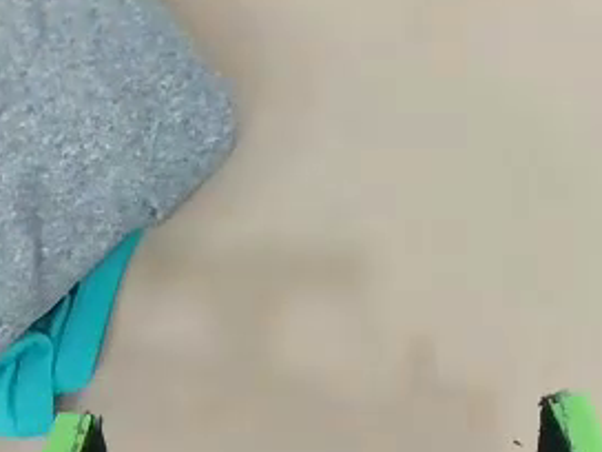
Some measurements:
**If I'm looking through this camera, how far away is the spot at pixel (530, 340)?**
Approximately 284 millimeters

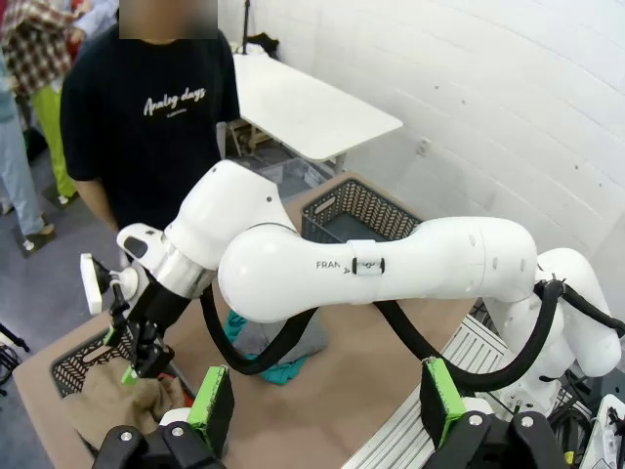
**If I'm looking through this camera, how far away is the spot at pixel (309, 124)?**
Approximately 1389 millimeters

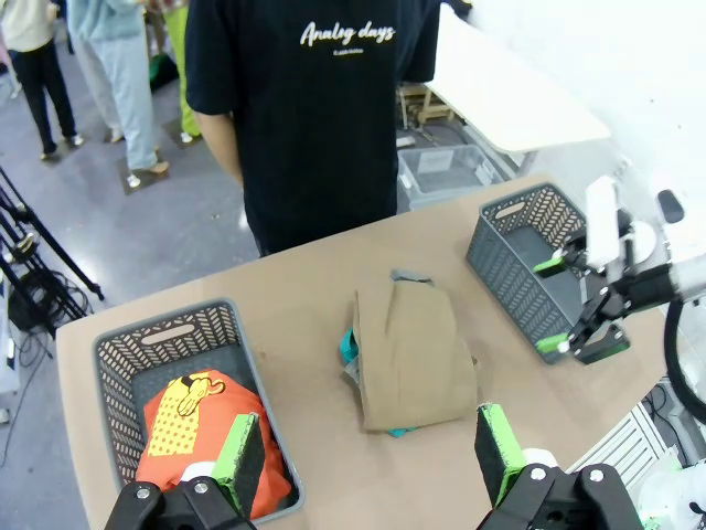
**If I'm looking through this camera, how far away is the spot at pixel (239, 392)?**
Approximately 475 millimeters

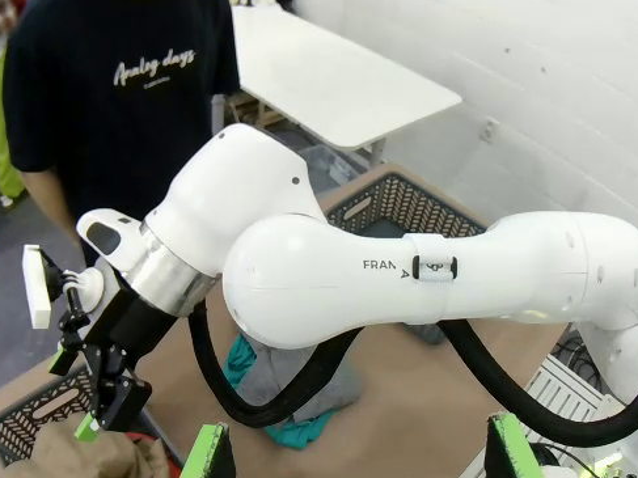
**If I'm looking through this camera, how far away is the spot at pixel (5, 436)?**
Approximately 521 millimeters

